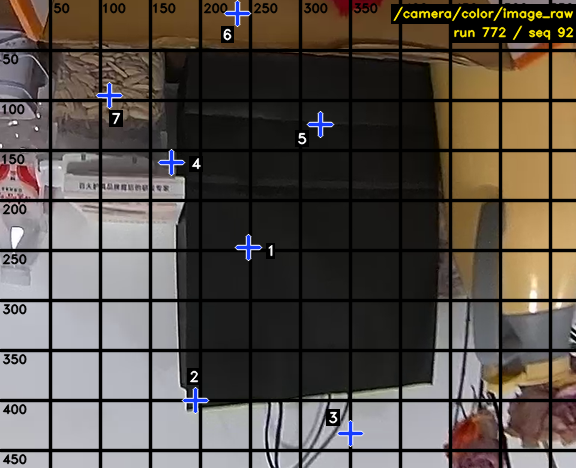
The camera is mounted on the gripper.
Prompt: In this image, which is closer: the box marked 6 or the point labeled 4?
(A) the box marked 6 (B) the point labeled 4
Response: A

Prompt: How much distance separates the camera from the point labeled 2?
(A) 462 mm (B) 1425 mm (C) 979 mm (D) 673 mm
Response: A

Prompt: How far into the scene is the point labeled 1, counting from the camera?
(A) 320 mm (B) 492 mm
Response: B

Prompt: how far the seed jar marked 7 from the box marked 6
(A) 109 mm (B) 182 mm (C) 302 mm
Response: B

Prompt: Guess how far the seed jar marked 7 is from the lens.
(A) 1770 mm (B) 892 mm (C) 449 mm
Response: C

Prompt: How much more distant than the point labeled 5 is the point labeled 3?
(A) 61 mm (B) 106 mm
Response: B

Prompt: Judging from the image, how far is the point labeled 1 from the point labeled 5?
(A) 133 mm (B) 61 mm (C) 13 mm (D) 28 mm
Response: A

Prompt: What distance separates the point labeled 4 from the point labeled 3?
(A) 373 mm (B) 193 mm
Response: A

